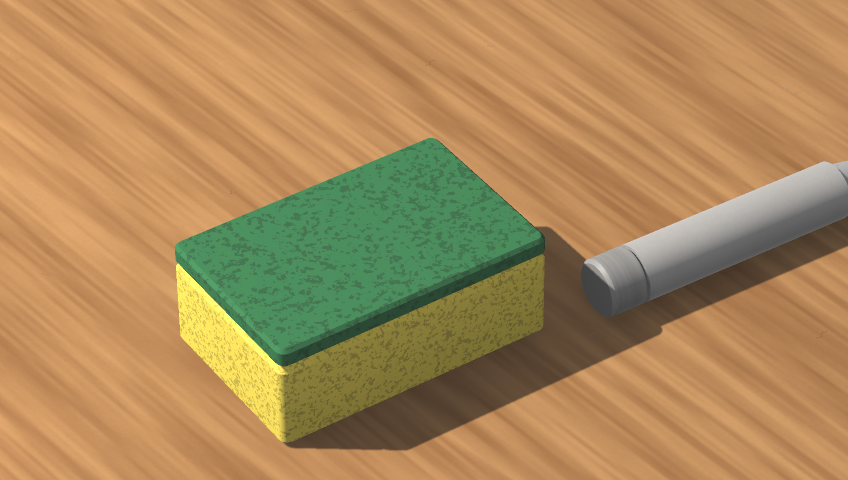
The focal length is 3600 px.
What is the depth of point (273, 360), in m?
0.946
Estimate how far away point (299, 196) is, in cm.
99.2
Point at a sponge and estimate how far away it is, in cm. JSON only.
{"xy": [360, 288], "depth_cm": 96.1}
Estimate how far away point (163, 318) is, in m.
1.005
